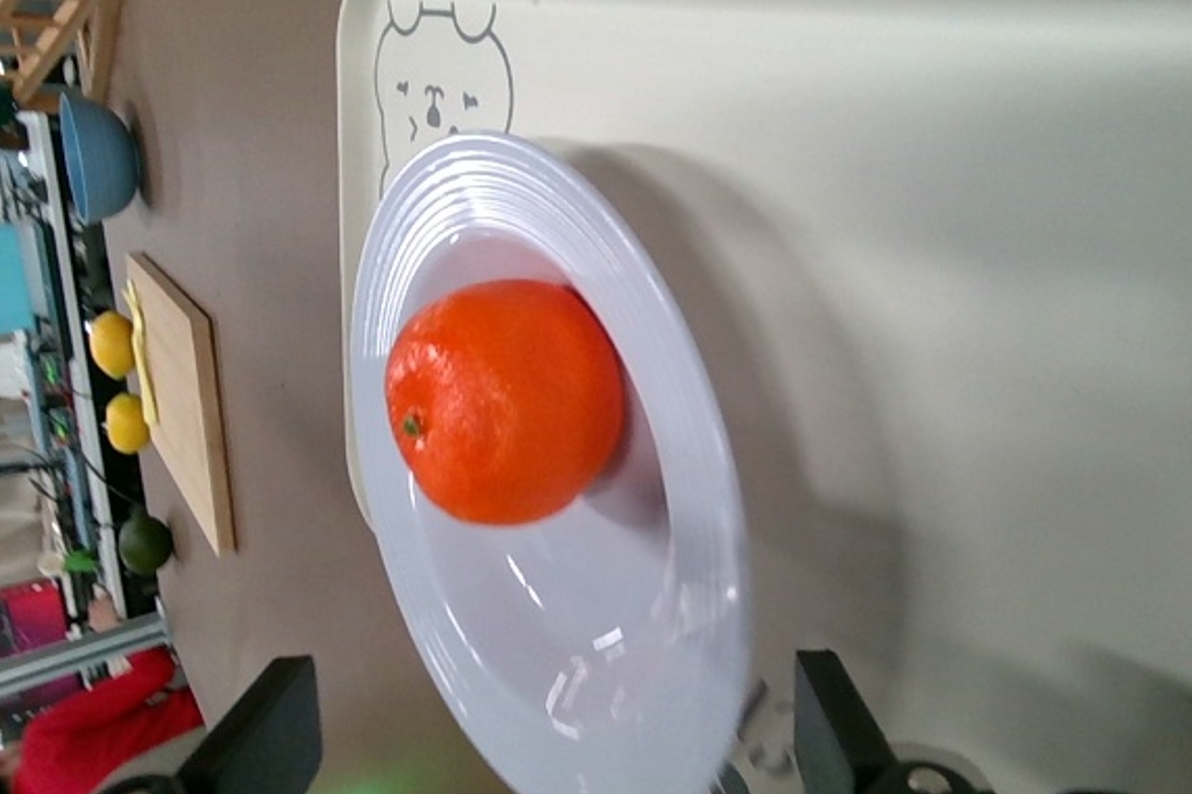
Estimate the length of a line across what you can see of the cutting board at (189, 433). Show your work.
Physical size ≈ 26.4 cm
Endpoints: (166, 275), (205, 535)
Apparent size = √((205 − 166)² + (535 − 275)²) = 263 px
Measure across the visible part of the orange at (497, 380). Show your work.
Physical size ≈ 6.8 cm
Endpoints: (453, 292), (560, 506)
Apparent size = √((560 − 453)² + (506 − 292)²) = 239 px
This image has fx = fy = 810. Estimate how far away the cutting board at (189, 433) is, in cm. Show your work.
Distance = focal length × physical size ÷ apparent size = 810 × 26.4 ÷ 263 = 81.3 cm
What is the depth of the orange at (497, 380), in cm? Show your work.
Distance = focal length × physical size ÷ apparent size = 810 × 6.8 ÷ 239 = 23.0 cm
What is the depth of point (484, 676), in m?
0.298
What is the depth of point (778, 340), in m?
0.202
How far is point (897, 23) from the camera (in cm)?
16.3
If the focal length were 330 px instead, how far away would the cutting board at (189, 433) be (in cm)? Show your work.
Distance = focal length × physical size ÷ apparent size = 330 × 26.4 ÷ 263 = 33.1 cm
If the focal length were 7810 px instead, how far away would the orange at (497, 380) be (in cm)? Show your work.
Distance = focal length × physical size ÷ apparent size = 7810 × 6.8 ÷ 239 = 222.2 cm
